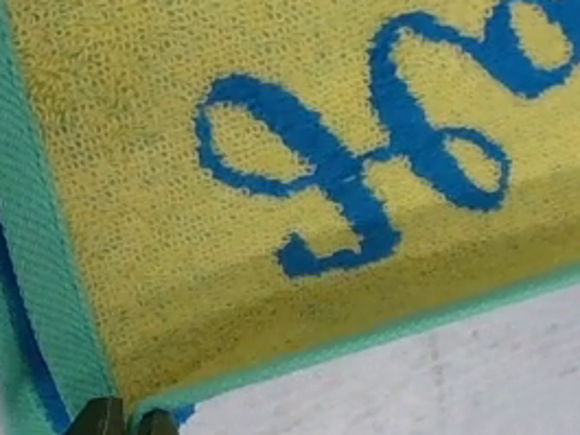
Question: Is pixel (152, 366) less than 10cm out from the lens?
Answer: No.

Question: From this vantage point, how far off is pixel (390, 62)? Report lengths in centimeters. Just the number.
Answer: 16.8

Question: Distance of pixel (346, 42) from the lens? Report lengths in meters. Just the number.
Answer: 0.162

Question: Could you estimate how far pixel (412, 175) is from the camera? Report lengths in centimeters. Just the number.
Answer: 17.9

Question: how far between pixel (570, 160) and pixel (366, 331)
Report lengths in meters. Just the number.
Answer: 0.057

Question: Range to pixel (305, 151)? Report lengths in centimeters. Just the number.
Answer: 16.6

